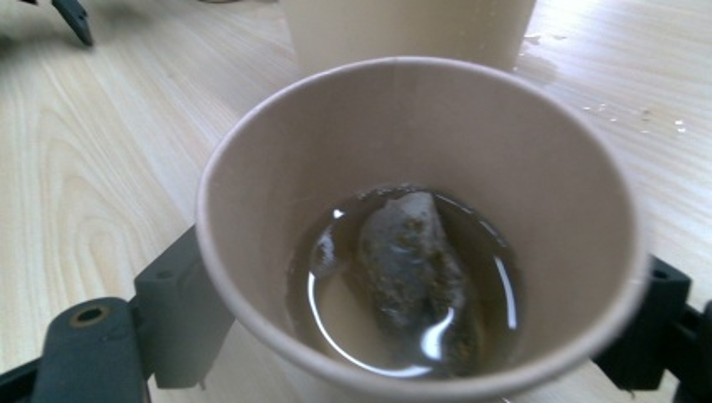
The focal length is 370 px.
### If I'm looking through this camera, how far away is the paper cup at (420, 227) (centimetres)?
9.2

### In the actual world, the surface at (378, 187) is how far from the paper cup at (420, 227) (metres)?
0.015

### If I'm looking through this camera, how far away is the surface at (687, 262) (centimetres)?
13.5

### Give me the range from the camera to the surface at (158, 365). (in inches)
2.6

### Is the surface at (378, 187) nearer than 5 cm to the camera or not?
No

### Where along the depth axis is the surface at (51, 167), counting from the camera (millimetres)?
201

